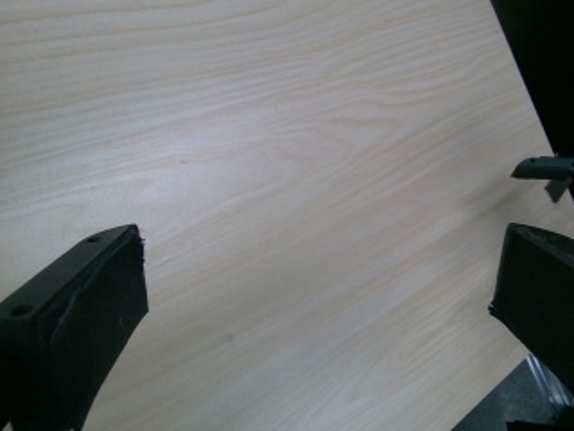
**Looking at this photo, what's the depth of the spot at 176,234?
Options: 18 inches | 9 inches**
9 inches

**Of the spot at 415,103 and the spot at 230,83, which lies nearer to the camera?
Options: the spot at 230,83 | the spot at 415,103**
the spot at 230,83

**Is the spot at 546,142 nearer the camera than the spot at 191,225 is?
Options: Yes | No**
No

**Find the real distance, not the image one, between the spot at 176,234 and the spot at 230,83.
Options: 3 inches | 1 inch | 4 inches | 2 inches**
4 inches

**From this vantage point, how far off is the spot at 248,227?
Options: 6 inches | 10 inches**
10 inches

